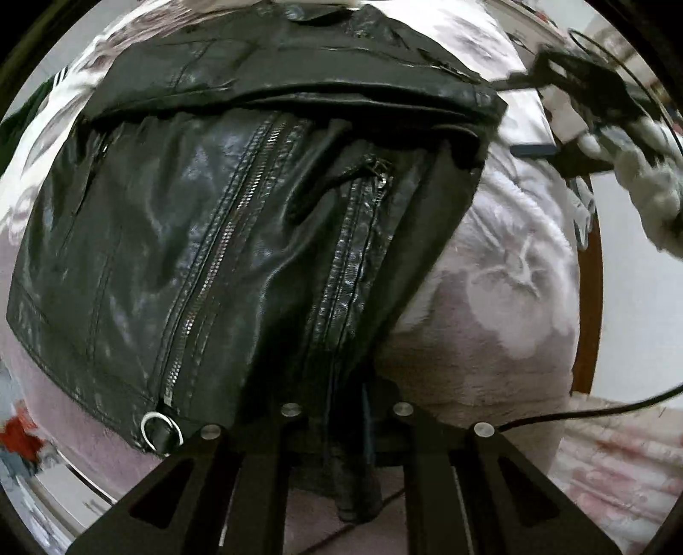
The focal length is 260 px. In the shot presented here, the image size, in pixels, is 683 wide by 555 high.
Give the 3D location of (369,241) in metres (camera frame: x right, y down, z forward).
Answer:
(0.015, -0.025, 0.137)

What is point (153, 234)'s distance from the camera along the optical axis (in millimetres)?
122

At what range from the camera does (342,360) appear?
0.120 meters

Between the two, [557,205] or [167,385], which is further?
[557,205]

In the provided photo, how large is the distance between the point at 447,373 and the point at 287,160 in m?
0.151

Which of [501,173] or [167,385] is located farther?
[501,173]

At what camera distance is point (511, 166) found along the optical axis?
0.584 ft

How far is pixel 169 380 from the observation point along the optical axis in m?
0.108

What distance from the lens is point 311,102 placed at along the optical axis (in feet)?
0.421

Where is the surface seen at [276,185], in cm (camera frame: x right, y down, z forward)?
(-3.5, -5.7, 13.2)

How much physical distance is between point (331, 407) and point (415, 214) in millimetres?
108

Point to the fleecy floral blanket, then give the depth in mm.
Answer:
(503, 308), 148 mm

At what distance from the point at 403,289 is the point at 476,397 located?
0.277 feet

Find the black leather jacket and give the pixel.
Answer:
(222, 239)

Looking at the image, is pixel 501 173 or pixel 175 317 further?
pixel 501 173

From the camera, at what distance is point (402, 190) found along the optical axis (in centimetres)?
14.6

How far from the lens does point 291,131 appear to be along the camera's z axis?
13.4cm

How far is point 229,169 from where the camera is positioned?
0.130 m

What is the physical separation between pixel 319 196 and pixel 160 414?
5.76 inches
